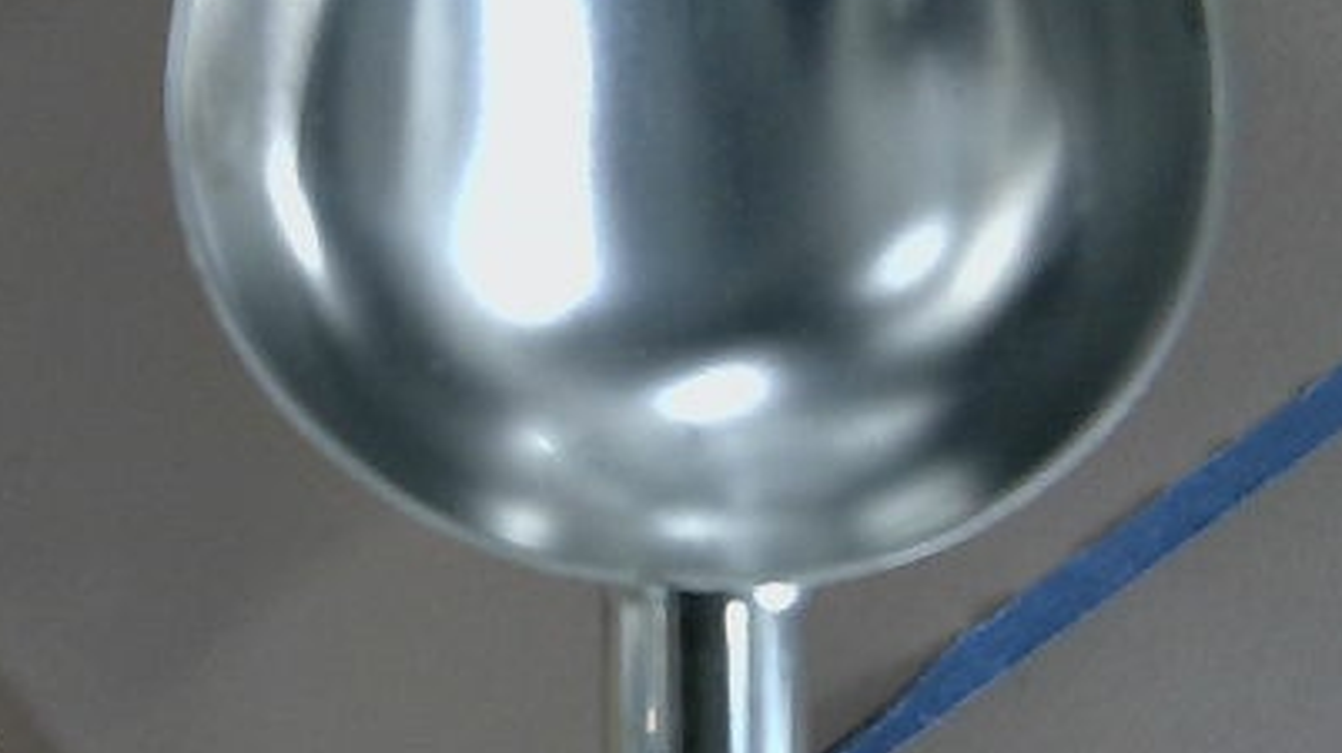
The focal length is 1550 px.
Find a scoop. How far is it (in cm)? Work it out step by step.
Position in the image: (694, 78)
Edges: (245, 354), (1156, 354)
Apparent size = 1156 - 245 = 911 px
Actual size ≈ 7.8 cm
Depth = focal length × actual size / apparent size = 1550 × 7.8 / 911 = 13.3 cm
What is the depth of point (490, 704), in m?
0.28
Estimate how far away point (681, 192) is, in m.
0.12
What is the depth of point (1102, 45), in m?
0.14
